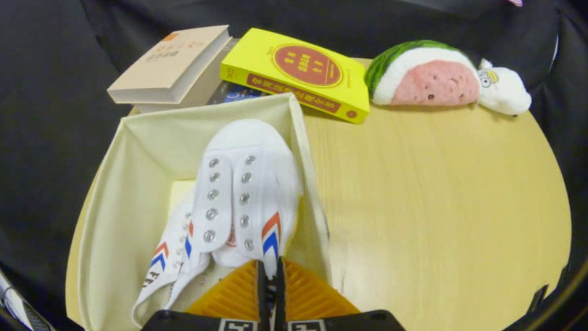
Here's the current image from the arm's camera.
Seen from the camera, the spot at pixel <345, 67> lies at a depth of 17.8 inches.
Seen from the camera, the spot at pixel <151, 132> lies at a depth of 9.6 inches.
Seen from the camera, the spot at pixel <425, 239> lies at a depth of 11.4 inches.
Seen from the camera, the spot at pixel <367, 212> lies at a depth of 12.7 inches.
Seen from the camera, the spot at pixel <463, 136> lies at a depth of 16.6 inches.
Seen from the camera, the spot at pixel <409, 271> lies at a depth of 10.4 inches.
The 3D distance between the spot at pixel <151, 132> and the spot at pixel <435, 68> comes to 20.1 inches.
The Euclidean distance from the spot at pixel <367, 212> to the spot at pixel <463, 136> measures 13.1 inches.
